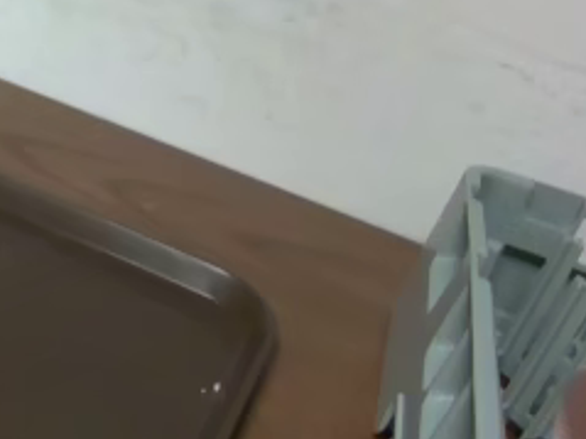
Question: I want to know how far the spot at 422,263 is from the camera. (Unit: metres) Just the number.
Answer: 0.501

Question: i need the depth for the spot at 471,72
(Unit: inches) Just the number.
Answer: 22.9

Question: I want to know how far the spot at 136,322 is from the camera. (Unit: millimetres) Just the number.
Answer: 418

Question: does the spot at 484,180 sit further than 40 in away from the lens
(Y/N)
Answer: N

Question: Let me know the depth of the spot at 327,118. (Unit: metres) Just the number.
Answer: 0.614

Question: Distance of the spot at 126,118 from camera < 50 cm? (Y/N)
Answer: N

